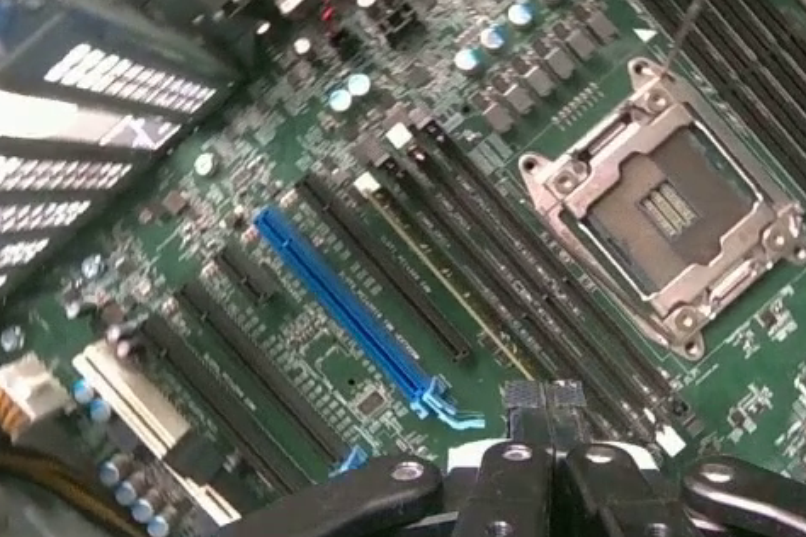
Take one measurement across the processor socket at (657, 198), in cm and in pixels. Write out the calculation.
Physical span ≈ 8.6 cm
Edges: (595, 128), (742, 293)
Span in pixels = sqrt((742 - 595)^2 + (293 - 128)^2) = 221 px
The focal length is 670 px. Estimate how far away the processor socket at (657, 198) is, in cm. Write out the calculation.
Depth = focal length * physical span / span in pixels = 670 * 8.6 / 221 = 26.1 cm
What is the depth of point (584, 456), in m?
0.111
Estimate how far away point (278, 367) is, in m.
0.262
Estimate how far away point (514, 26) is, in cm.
25.9
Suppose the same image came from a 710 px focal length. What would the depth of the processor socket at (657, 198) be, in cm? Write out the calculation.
Depth = focal length * physical span / span in pixels = 710 * 8.6 / 221 = 27.6 cm
